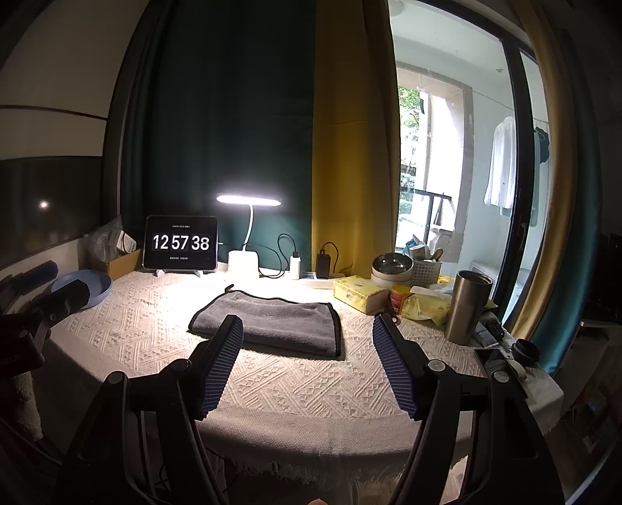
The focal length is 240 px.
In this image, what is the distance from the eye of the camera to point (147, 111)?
1.910 feet

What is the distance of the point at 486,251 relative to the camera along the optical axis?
6.861 ft

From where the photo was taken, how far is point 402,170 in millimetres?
2317

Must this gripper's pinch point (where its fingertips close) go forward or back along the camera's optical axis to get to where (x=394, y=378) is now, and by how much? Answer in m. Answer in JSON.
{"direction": "back", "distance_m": 0.048}

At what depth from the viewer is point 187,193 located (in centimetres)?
70.4

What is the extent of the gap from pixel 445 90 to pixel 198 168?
2569 mm

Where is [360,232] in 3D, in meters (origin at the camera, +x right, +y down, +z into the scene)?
(0.155, -0.064, 0.697)

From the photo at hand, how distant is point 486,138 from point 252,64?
7.914 feet

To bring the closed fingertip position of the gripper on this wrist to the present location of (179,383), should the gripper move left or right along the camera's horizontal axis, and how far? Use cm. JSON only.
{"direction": "left", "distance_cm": 4.4}

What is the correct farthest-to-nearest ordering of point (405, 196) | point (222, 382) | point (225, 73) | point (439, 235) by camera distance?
1. point (405, 196)
2. point (439, 235)
3. point (225, 73)
4. point (222, 382)

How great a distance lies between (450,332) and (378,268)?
0.948 feet

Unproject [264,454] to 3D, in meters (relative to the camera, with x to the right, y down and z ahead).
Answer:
(-0.053, 0.239, 0.208)

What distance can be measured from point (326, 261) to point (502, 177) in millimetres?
1752

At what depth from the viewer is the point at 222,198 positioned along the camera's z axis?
1.740 feet

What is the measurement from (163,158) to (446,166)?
2.57m

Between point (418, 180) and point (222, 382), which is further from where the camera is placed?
point (418, 180)

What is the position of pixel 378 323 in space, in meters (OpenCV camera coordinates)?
(0.034, 0.033, 0.109)

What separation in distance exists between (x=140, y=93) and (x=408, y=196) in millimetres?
2477

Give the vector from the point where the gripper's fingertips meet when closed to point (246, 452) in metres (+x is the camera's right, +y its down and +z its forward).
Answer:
(-0.076, 0.203, 0.079)

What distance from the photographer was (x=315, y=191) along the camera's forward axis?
701mm

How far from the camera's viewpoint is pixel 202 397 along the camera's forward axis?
0.06 m

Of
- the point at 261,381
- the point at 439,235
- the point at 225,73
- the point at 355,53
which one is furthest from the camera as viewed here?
the point at 439,235

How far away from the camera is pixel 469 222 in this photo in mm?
2072

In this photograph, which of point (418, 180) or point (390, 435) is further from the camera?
point (418, 180)

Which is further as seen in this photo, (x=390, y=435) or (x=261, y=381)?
(x=261, y=381)

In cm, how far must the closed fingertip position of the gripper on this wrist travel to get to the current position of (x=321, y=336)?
32.8

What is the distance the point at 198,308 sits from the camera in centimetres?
50.5
